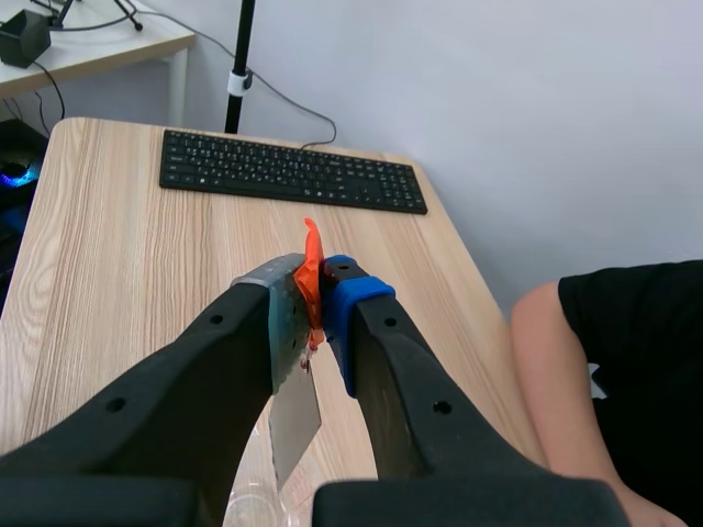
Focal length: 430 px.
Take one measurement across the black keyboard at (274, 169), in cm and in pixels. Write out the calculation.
True size: about 40.5 cm
Edge pixels: (163, 158), (417, 185)
Size in the image = sqrt((417 - 163)^2 + (185 - 158)^2) = 255 px
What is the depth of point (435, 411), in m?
0.068
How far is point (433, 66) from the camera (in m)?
0.714
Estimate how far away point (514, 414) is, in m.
0.514
